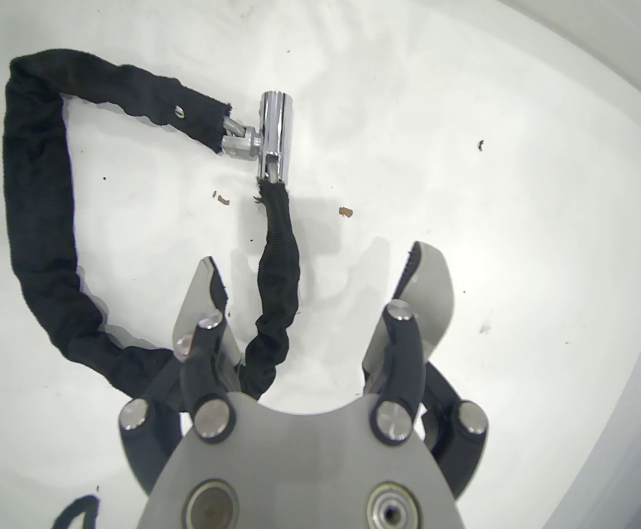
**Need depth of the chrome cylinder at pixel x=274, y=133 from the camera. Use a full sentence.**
The camera sees the chrome cylinder at pixel x=274, y=133 at a depth of 13.7 cm.

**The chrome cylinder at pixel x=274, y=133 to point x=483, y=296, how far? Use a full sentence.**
From the chrome cylinder at pixel x=274, y=133 to point x=483, y=296 it is 18.1 cm.

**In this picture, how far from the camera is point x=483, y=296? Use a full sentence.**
Measured from the camera, point x=483, y=296 is 17.0 cm away.

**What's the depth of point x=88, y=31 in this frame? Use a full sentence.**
Looking through the camera, point x=88, y=31 is about 13.8 cm away.

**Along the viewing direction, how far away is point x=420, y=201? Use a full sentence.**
The distance from the camera to point x=420, y=201 is 15.9 cm.

